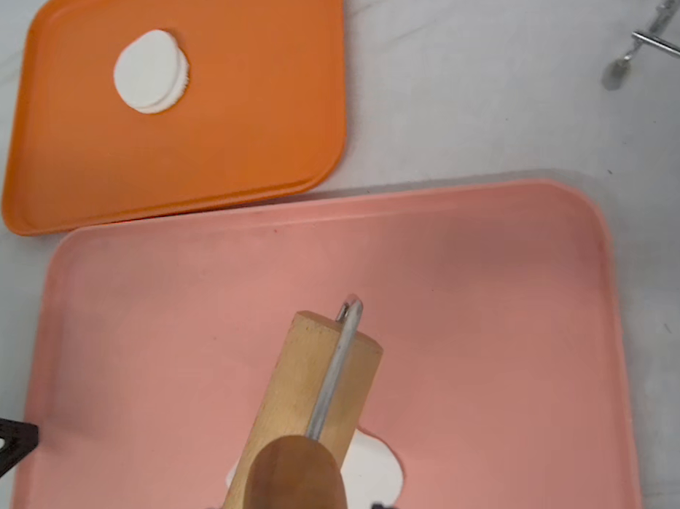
Of the two, the orange tray at (261,10) and the pink tray at (489,312), which one is farther back?
=> the orange tray
Tell me how wide the dumpling wrappers is.
=> About 6.4 centimetres.
Camera-to-dough range?
=> Looks like 27.1 centimetres.
Please give distance of the pink tray at (489,312) from the dough at (378,474).
=> I get 10.4 centimetres.
